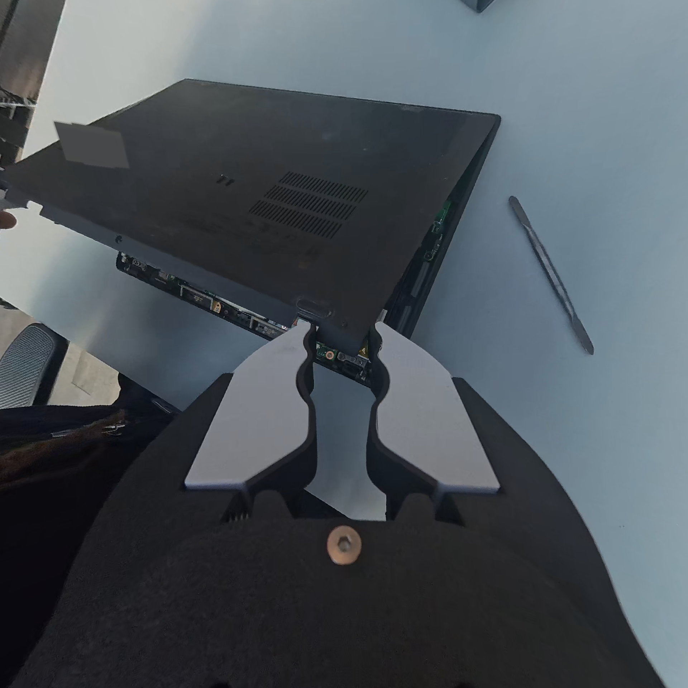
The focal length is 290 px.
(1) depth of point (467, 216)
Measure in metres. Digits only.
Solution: 0.213
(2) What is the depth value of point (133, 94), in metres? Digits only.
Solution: 0.341
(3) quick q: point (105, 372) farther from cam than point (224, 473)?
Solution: yes
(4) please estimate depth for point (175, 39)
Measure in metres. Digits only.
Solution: 0.323
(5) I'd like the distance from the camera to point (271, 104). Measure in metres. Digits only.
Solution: 0.238
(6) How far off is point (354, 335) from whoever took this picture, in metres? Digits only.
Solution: 0.125
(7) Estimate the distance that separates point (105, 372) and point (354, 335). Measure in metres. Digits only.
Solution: 1.733
